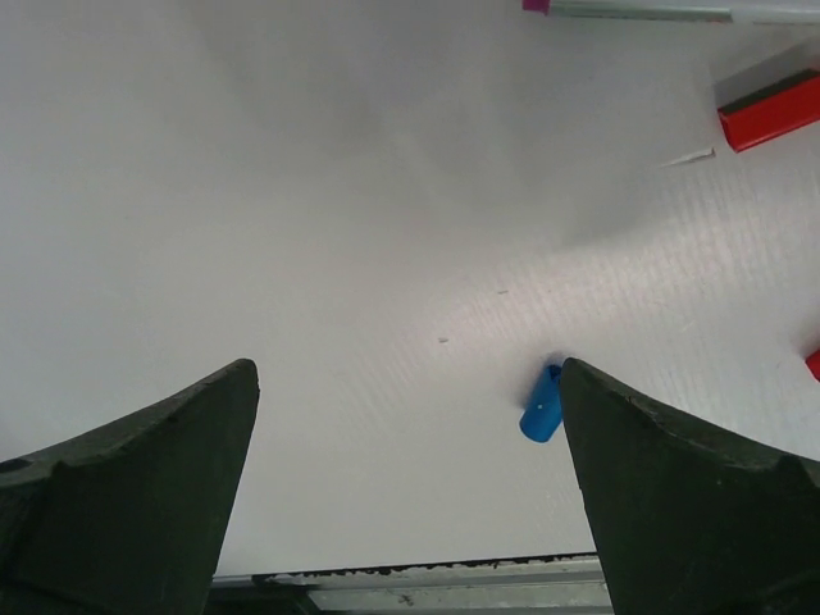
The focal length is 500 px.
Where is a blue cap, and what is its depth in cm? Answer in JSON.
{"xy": [541, 408], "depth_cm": 20.9}
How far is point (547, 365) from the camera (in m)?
0.208
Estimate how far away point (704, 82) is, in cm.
14.4
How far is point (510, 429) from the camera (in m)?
0.231
